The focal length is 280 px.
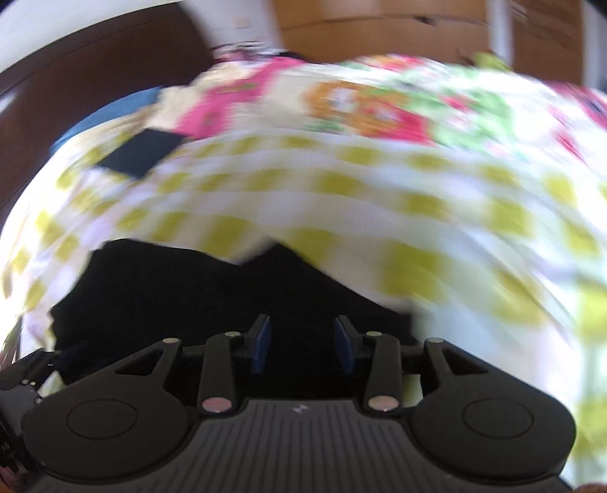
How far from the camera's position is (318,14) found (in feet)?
4.824

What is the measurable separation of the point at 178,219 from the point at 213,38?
1.501 m

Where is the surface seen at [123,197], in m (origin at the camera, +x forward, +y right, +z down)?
(0.455, -0.336, -0.108)

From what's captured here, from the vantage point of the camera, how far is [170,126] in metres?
0.692

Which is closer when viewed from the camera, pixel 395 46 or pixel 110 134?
pixel 110 134

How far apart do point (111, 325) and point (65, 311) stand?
0.310ft

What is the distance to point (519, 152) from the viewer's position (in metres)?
0.332

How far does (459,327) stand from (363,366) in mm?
147

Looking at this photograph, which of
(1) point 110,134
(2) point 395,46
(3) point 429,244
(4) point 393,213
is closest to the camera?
(3) point 429,244

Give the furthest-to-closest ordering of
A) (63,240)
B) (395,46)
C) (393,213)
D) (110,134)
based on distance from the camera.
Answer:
(395,46)
(110,134)
(63,240)
(393,213)

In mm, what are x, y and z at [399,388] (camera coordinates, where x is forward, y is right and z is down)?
(61, 25, 33)

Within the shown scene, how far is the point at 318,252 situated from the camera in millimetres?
270

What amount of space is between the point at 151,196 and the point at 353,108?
1.439 feet

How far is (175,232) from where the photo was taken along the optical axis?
34.7cm

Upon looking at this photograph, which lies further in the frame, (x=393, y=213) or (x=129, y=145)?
(x=129, y=145)

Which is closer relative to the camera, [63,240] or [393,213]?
[393,213]

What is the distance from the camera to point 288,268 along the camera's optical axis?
0.788 feet

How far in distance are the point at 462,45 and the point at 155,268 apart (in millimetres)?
2115

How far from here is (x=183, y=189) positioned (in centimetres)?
43.5

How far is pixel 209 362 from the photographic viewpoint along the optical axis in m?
0.074

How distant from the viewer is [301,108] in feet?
2.078

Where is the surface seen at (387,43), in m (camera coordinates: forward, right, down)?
(1.482, 0.599, -1.455)

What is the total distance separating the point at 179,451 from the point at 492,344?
0.720 feet
